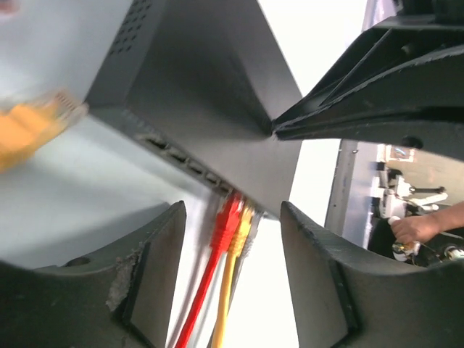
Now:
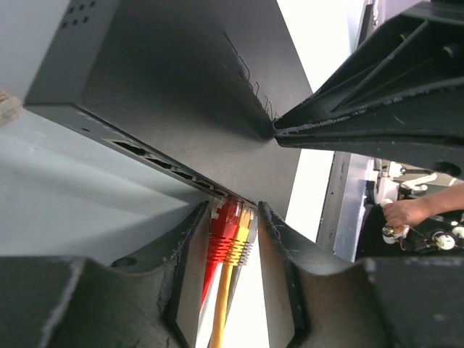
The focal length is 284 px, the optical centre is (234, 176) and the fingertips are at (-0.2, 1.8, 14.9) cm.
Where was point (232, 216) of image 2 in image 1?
[235, 211]
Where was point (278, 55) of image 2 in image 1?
[275, 75]
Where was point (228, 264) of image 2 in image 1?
[231, 254]
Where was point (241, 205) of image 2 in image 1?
[243, 201]
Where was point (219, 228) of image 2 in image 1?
[223, 221]
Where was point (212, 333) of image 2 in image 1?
[216, 325]
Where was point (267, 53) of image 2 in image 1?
[266, 73]
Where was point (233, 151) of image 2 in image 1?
[237, 147]
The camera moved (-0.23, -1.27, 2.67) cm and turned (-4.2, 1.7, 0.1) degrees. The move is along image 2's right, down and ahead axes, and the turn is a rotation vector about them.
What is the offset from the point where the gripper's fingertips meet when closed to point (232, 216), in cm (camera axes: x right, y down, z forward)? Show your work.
Match in image 1: (235, 211)
Lens distortion: small
With the camera's turn undone = (235, 211) rotated by (4.2, -1.7, -0.1) degrees = (227, 190)
Shift in y = 190 - 216 = -26 px
Pixels from centre = 190 - 176 = 14 px
Depth = (focal length × move down - pixels from centre × move ahead) / shift = (284 × (-1.27) - 14 × 2.67) / (-26) = (-360.68 - 37.38) / (-26) = -398.06 / (-26) = 15.3 cm
Right of the camera = (x - centre x) × depth / focal length = (232 - 234) × 15.3 / 284 = -0.1 cm
Down from the camera = (y - centre y) × depth / focal length = (216 - 176) × 15.3 / 284 = 2.2 cm
From the fingertips = (right, down, depth) - fingertips = (-0.1, 2.2, 15.3) - (-0.2, 1.8, 14.9) = (0.1, 0.4, 0.4) cm
Between the fingers? yes
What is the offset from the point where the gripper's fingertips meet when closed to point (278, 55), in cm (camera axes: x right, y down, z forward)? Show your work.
Match in image 1: (275, 75)
Lens distortion: small, but the parallax is too slight for a reliable depth
Depth ≈ 15.5 cm
Right of the camera = (x - centre x) × depth / focal length = (278 - 234) × 15.5 / 284 = 2.4 cm
Down from the camera = (y - centre y) × depth / focal length = (55 - 176) × 15.5 / 284 = -6.6 cm
From the fingertips = (right, down, depth) - fingertips = (2.4, -6.6, 15.5) - (-0.2, 1.8, 14.9) = (2.6, -8.4, 0.6) cm
Between the fingers? no
